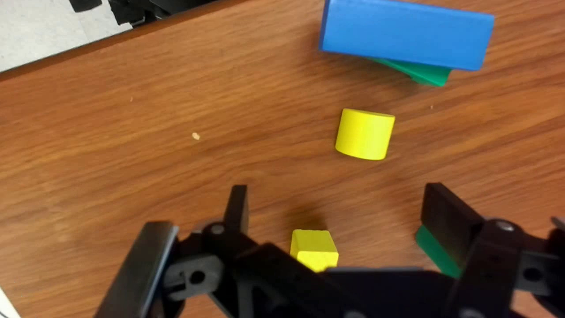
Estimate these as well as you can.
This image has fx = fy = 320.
The yellow roller has a width of 0.03 meters.
Depth comparison of the blue block and the yellow cube: the farther is the yellow cube.
